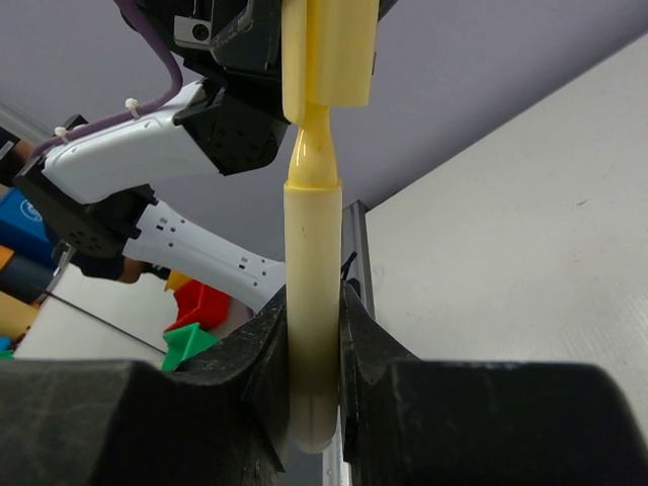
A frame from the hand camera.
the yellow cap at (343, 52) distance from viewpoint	0.08 m
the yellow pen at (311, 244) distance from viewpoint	0.10 m
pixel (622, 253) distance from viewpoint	0.41 m
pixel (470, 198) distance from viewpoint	0.60 m
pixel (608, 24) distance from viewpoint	0.58 m
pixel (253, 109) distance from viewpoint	0.25 m
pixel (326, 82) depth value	0.08 m
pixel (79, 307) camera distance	2.27 m
